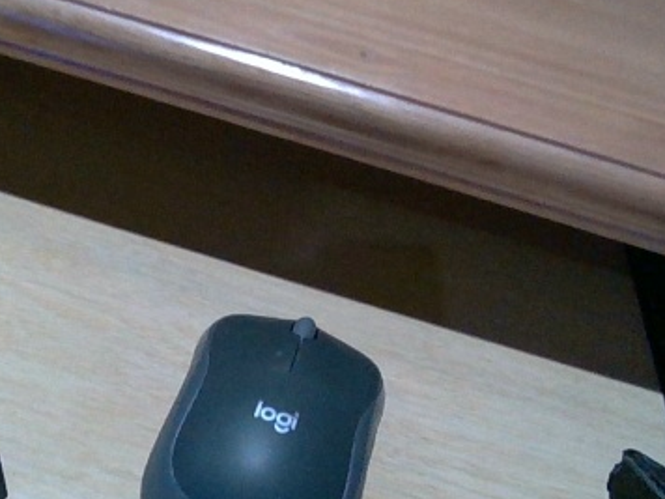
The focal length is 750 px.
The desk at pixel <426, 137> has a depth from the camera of 25 cm.
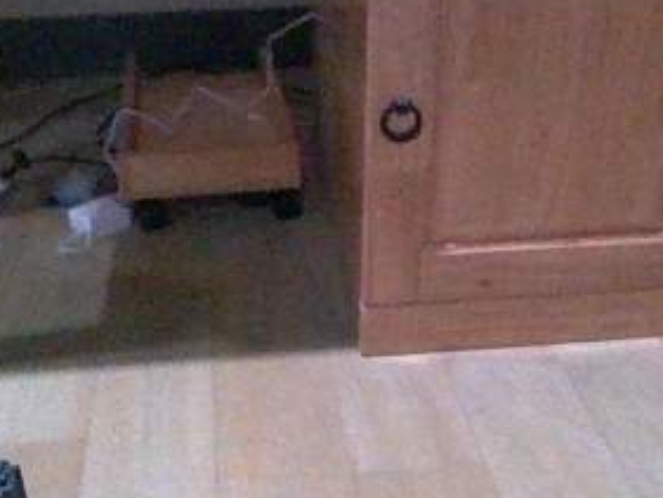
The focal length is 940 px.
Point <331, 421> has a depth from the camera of 96 cm.
